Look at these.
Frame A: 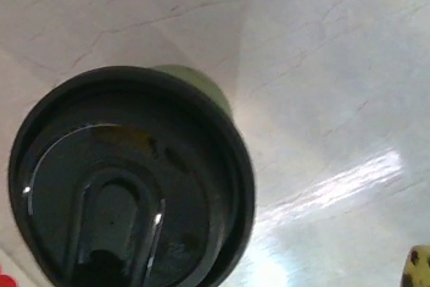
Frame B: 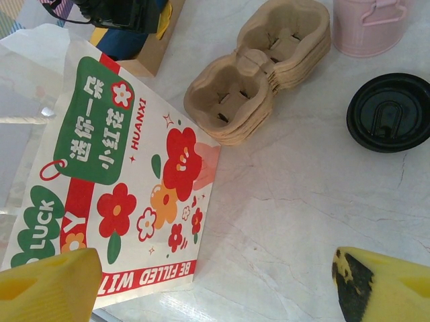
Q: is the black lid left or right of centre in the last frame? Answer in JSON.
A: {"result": "right"}
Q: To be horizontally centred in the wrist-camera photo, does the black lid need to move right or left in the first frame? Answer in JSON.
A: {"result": "right"}
